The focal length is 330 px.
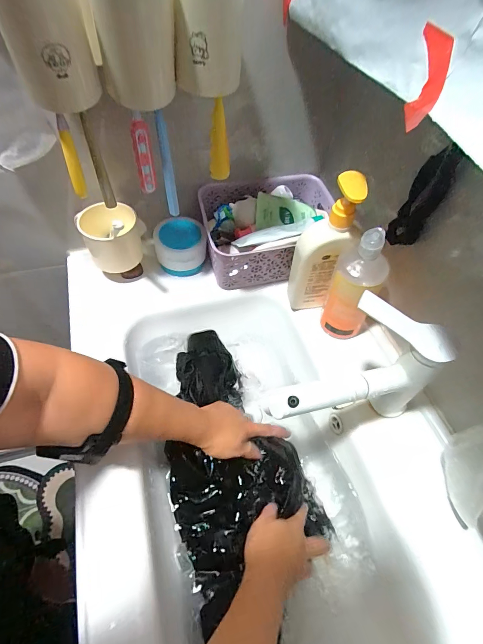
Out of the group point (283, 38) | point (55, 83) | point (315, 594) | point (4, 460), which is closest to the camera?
point (55, 83)

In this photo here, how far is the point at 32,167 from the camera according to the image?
0.438 meters

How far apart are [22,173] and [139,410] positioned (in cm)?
35.6

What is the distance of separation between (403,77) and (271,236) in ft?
0.982

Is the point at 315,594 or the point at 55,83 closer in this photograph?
the point at 55,83

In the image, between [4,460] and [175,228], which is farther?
[4,460]

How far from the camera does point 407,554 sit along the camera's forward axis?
402mm

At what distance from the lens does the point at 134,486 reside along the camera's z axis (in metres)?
0.410

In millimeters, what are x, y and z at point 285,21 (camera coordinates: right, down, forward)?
(58, -395, 439)

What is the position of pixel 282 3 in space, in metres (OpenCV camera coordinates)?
(0.052, -0.404, 0.423)

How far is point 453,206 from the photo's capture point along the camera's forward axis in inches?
15.34

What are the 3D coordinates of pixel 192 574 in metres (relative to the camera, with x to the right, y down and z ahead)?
(-0.060, 0.312, 0.413)

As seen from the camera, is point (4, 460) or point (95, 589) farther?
point (4, 460)

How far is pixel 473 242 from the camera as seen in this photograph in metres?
0.408

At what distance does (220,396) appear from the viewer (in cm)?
52.5

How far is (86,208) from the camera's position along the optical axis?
510 mm

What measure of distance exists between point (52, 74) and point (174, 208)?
17.9 centimetres

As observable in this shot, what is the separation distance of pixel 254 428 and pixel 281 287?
25.5 centimetres

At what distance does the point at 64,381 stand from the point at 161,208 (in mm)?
442

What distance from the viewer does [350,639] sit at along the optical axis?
374 mm

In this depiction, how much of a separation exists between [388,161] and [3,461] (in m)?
1.415

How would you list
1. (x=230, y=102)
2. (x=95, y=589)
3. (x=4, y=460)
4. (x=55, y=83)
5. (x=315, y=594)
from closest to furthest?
(x=55, y=83), (x=95, y=589), (x=315, y=594), (x=230, y=102), (x=4, y=460)

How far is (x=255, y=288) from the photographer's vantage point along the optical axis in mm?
610
